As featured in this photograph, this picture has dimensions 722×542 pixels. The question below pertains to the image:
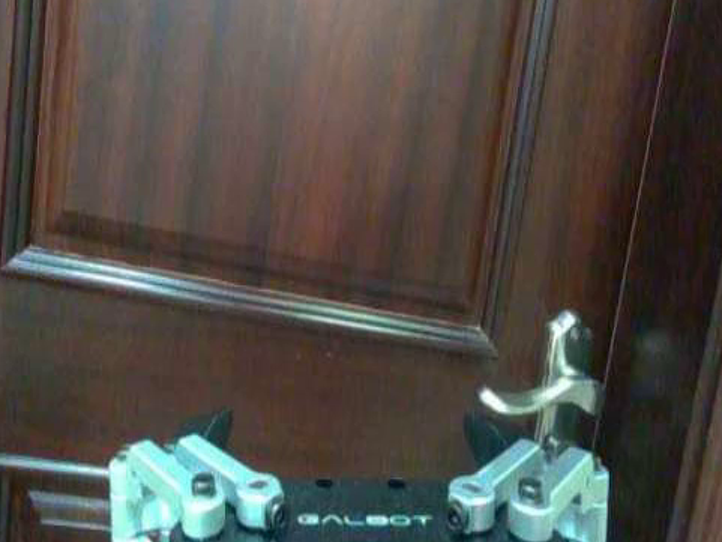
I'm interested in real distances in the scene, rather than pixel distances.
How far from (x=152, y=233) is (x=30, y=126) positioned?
0.382 feet

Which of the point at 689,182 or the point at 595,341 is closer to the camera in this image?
the point at 689,182

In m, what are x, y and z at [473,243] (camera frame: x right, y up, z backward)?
(0.104, 0.019, -0.459)

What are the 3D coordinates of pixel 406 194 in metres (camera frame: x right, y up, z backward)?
(0.040, 0.052, -0.443)

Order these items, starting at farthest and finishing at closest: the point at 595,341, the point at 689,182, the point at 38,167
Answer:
the point at 595,341, the point at 689,182, the point at 38,167

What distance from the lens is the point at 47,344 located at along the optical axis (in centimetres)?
40.2

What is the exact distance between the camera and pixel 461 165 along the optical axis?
0.448 meters

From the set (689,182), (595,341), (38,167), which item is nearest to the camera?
(38,167)

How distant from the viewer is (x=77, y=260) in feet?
1.307

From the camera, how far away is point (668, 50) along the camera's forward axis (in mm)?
460

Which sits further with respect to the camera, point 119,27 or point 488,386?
point 488,386

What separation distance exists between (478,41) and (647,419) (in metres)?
0.289

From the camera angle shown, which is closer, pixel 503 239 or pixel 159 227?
pixel 159 227

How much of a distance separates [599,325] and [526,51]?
20.7 centimetres

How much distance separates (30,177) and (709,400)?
1.847 ft

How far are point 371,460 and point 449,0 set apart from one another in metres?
0.320

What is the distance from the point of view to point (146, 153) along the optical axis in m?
0.401

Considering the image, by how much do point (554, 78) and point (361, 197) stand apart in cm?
19.4

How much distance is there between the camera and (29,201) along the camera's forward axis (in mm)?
388

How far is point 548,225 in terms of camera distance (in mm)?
468

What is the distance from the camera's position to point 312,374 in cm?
44.4

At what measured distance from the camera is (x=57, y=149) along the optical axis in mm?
388

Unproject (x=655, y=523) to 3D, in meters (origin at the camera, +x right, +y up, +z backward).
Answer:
(0.247, -0.159, -0.429)
